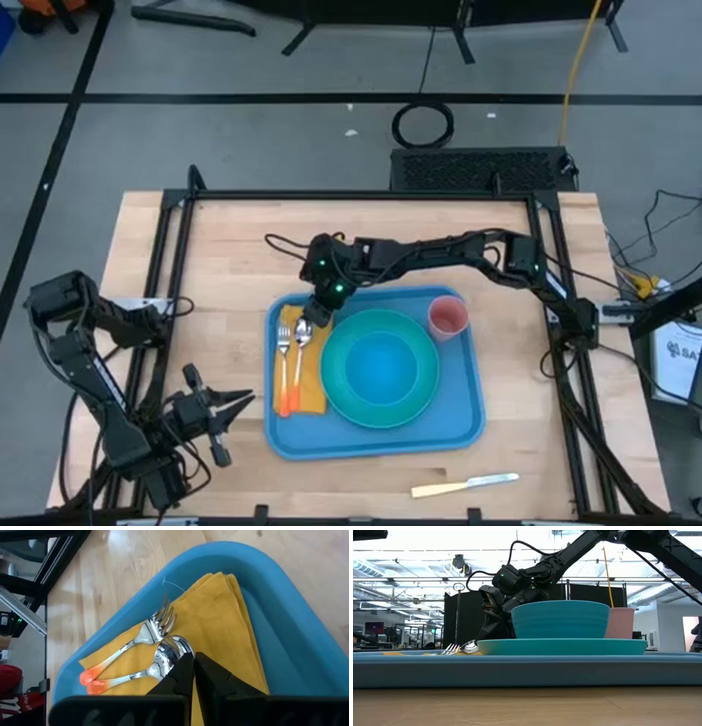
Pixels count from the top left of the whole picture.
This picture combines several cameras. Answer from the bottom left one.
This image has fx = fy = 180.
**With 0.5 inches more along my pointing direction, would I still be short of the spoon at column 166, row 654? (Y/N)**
Y.

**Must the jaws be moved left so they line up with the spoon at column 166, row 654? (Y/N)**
Y.

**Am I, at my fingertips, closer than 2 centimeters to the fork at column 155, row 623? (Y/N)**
N.

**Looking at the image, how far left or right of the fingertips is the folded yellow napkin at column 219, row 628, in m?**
0.018 to the right

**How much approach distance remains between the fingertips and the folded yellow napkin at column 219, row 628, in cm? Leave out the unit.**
1.3

